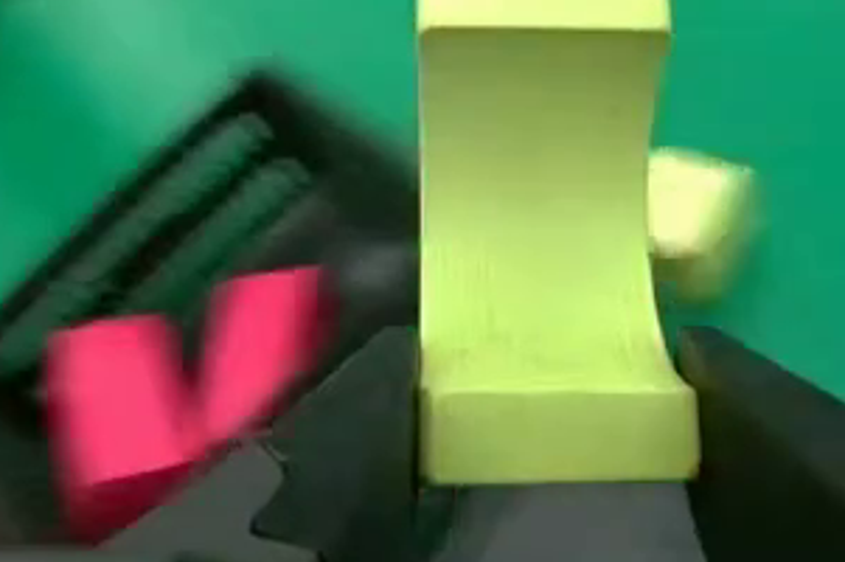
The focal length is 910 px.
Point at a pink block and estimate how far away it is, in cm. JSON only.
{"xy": [130, 445], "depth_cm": 25.5}
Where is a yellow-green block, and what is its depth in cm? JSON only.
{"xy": [554, 394], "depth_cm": 9.3}
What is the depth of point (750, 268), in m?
0.265
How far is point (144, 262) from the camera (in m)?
0.312
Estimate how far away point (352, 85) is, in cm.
36.5
